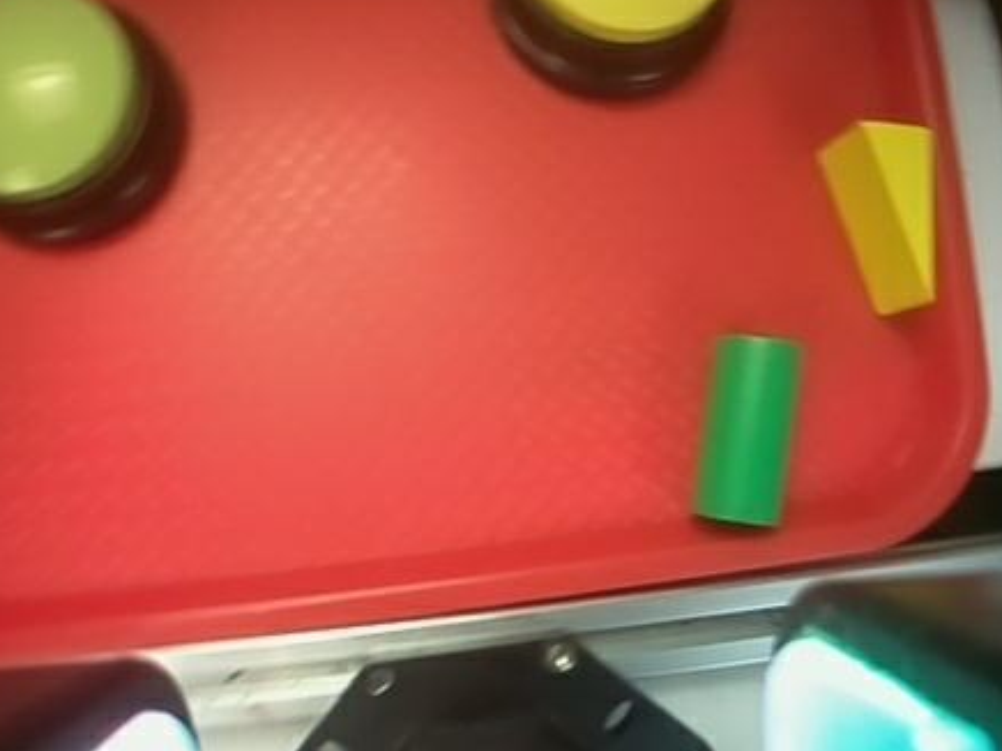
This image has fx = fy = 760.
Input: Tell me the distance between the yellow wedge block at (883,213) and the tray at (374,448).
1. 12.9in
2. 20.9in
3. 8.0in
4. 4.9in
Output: 3. 8.0in
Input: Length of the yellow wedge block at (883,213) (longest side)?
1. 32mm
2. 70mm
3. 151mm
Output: 2. 70mm
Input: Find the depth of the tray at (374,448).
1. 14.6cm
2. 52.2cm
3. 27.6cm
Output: 3. 27.6cm
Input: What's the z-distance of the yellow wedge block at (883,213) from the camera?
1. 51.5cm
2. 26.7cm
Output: 2. 26.7cm
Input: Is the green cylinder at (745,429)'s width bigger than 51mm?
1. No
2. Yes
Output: 1. No
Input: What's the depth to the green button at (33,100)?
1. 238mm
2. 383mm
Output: 1. 238mm
